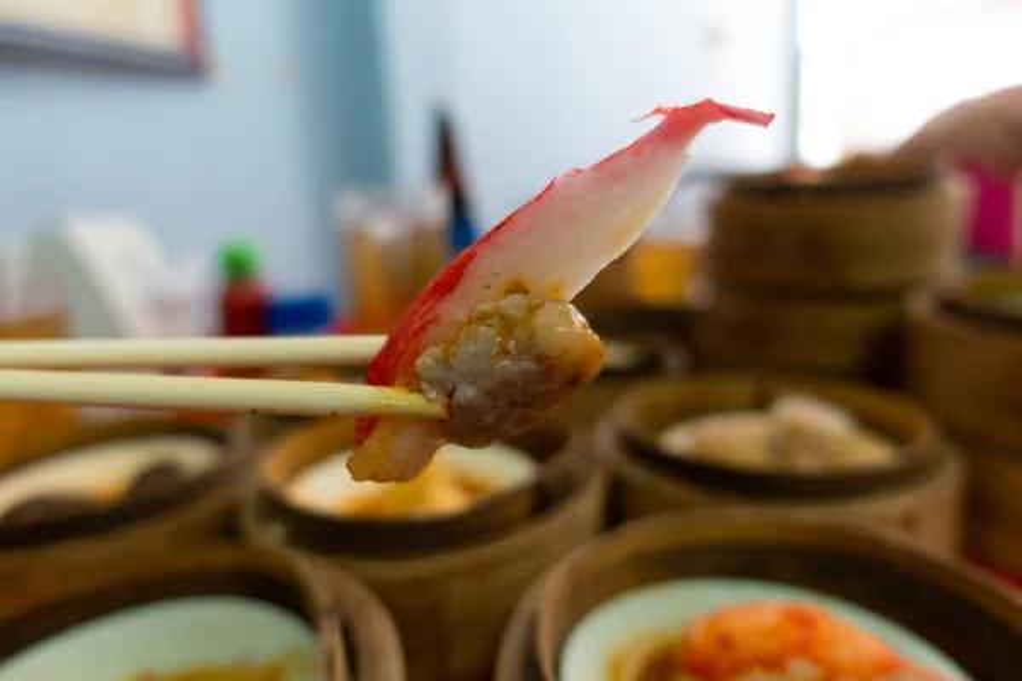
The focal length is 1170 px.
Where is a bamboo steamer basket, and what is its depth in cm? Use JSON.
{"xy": [792, 494], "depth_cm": 40.9}
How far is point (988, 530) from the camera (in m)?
0.478
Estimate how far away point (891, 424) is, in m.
0.482
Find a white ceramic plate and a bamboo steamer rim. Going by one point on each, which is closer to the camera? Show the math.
White ceramic plate: pixel (459, 458), depth ≈ 46.7 cm
Bamboo steamer rim: pixel (467, 552), depth ≈ 37.9 cm
Depths: 37.9 < 46.7
Closer to the camera: bamboo steamer rim
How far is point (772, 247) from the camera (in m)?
0.547
